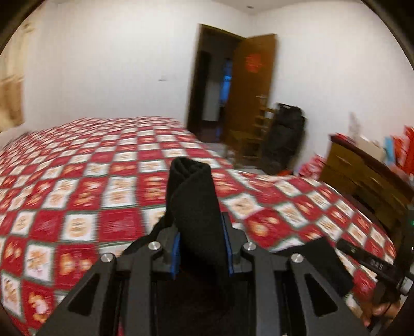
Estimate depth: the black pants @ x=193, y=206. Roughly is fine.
95 millimeters.
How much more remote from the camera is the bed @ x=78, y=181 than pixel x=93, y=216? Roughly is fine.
85 millimeters.
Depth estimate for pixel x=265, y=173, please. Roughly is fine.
2045 millimeters.
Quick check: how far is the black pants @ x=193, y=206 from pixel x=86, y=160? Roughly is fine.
556 millimeters.
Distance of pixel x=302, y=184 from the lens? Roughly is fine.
505 millimeters.
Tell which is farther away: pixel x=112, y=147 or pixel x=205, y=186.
Pixel x=112, y=147.
